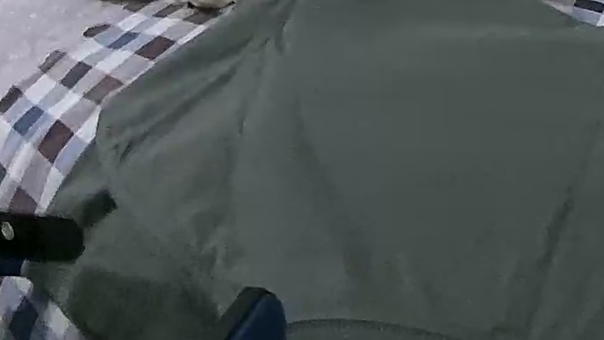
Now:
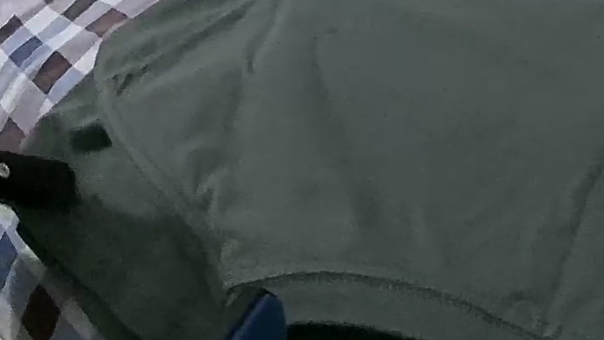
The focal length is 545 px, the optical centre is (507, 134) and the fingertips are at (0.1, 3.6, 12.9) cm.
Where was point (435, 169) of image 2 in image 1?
[417, 215]
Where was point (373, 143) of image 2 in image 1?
[359, 195]
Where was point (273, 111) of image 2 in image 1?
[266, 169]
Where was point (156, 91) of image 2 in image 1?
[156, 157]
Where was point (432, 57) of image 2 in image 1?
[410, 108]
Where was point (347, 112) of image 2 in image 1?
[334, 167]
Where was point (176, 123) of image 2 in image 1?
[178, 186]
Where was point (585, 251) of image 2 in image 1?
[559, 282]
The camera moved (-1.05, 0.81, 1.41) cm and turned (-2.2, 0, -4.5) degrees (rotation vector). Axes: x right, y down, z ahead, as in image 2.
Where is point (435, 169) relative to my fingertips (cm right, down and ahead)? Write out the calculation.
In image 1: (417, 215)
Lens distortion: small
Corrected for the turn = (417, 215) rotated by (2.2, 0, 4.5) degrees = (412, 186)
Disparity in x = 412 − 435 = -23 px
Pixels from centre = 412 − 507 = -95 px
Depth = (focal length × move right − pixels from centre × move ahead) / disparity = (545 × (-1.05) − (-95) × 1.41) / (-23) = (-572.25 − (-133.95)) / (-23) = -438.3 / (-23) = 19.1 cm
Right of the camera = (x − centre x) × depth / focal length = (435 − 507) × 19.1 / 545 = -2.5 cm
Down from the camera = (y − centre y) × depth / focal length = (169 − 134) × 19.1 / 545 = 1.2 cm
Offset = (right, down, depth) − fingertips = (-2.5, 1.2, 19.1) − (0.1, 3.6, 12.9) = (-2.6, -2.4, 6.2) cm
Would closing now pinch that exact spot? no
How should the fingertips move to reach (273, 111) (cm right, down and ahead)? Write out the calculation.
In image 1: (266, 169)
Lens distortion: too large to triangulate
Estimated depth ≈ 20.3 cm
Right of the camera ≈ -9.4 cm
Down from the camera ≈ -0.9 cm
Offset = (right, down, depth) − fingertips = (-9.4, -0.9, 20.3) − (0.1, 3.6, 12.9) = (-9.5, -4.5, 7.4) cm
Would closing now pinch that exact spot? no
